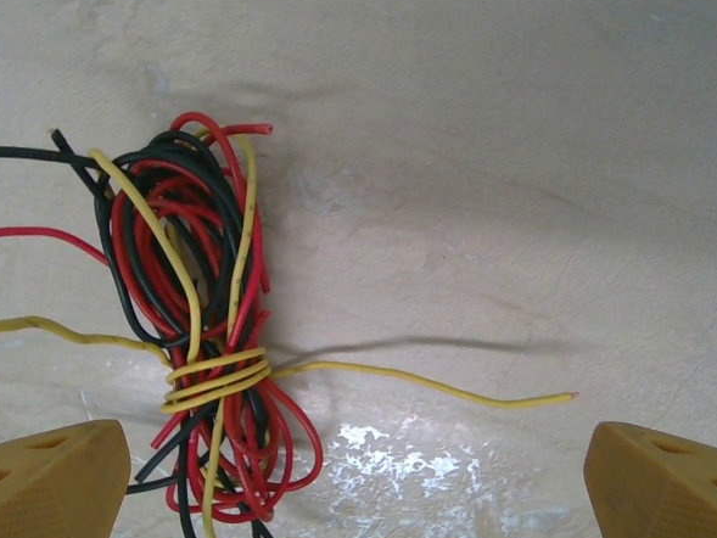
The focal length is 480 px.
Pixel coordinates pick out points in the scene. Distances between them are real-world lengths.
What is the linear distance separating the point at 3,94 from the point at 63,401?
13.2cm

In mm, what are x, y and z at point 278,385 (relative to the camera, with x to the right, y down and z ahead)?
(-34, 48, 199)

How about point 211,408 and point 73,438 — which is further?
point 211,408

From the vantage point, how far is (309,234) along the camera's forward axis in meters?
0.189

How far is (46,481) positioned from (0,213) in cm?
17.4

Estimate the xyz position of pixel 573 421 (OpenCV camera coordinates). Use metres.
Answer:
(0.086, 0.061, 0.191)

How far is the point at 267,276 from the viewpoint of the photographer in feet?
0.609

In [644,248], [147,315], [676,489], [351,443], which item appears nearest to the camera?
[676,489]

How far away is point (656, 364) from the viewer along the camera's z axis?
0.184 m

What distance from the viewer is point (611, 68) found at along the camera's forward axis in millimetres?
171

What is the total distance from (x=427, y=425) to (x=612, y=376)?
7.5 centimetres

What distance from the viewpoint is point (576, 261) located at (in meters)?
0.181

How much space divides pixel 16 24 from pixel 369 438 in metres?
0.219

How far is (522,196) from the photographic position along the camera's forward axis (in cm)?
18.0

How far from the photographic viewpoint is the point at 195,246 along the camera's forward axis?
173 mm

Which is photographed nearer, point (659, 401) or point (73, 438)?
point (73, 438)

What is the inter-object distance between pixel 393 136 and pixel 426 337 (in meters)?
0.079

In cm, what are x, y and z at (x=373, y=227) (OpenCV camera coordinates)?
(0.6, -1.6, 18.6)

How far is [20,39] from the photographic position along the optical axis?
188 millimetres

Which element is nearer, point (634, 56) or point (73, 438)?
point (73, 438)

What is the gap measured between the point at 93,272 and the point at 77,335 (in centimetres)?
2.8

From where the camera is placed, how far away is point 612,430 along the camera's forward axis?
8.7cm

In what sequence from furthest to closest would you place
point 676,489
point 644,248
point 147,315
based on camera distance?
point 644,248
point 147,315
point 676,489
